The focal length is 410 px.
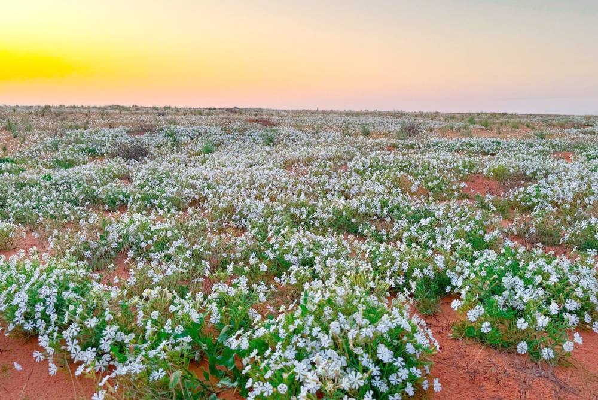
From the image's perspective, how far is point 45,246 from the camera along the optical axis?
248 inches

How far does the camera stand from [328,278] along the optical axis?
190 inches

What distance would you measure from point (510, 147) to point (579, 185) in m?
7.80

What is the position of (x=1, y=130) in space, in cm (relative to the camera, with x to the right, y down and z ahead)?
(-1639, -381, 2250)

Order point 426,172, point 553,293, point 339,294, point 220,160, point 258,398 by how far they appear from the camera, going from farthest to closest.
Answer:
point 220,160 > point 426,172 > point 553,293 > point 339,294 > point 258,398

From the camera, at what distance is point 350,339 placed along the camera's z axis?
9.46 ft

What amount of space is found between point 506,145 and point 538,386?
15361mm

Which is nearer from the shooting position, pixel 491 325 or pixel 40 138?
pixel 491 325

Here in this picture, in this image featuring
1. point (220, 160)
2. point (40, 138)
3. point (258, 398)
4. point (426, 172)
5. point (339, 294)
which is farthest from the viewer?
point (40, 138)

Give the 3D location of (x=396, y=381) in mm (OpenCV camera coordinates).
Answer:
(683, 1268, 2854)

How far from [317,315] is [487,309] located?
175 centimetres

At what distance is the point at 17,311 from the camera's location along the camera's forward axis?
12.3 feet

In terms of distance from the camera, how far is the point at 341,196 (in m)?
9.30

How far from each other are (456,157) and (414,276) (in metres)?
8.50

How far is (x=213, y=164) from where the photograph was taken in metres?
13.1

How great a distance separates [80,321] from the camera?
11.9ft

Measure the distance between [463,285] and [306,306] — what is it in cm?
209

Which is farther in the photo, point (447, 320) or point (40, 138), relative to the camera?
point (40, 138)

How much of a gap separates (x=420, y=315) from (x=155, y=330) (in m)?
2.70

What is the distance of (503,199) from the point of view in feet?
28.8

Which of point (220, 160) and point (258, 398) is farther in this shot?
point (220, 160)

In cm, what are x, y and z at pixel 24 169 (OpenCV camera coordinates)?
(-876, -98, 1305)

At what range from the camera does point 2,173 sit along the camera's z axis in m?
12.2
